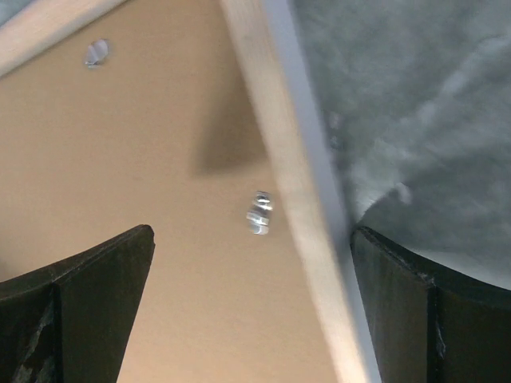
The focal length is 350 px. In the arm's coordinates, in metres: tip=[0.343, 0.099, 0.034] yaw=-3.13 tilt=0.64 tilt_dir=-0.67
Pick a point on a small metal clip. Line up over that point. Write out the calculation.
Small metal clip: at (261, 209)
Spot straight below the gripper: (272, 216)
Offset right in the image ≈ -0.006 m
Offset up in the image ≈ 0.002 m
Image right, in the arm's axes = (cos(yaw), sin(yaw)) = (cos(-3.13), sin(-3.13)) = (-1.000, -0.012)
Image up, in the arm's axes = (-sin(yaw), cos(yaw)) = (0.012, -1.000)
Move = offset right * image right + offset up * image up = -0.006 * (-1.000, -0.012) + 0.002 * (0.012, -1.000) = (0.006, -0.002) m
Target = tip + move = (0.343, 0.099) + (0.006, -0.002) = (0.349, 0.097) m
Distance to move = sqrt(0.006^2 + (-0.002)^2) = 0.006 m
Lined up before moving (within 0.02 m)? 0.006 < 0.02, so yes
